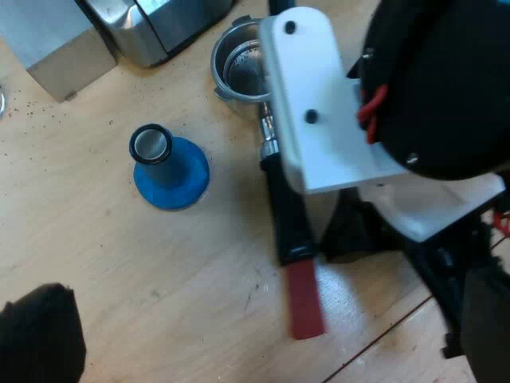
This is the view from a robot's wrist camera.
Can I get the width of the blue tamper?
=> About 4.8 cm
